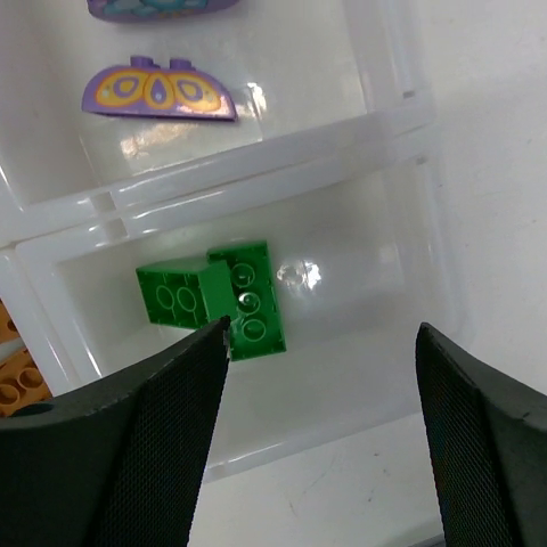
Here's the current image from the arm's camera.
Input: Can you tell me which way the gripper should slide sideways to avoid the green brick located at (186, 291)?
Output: Right
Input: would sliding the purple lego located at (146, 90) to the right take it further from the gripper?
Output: No
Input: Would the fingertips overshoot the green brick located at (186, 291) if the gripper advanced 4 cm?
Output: No
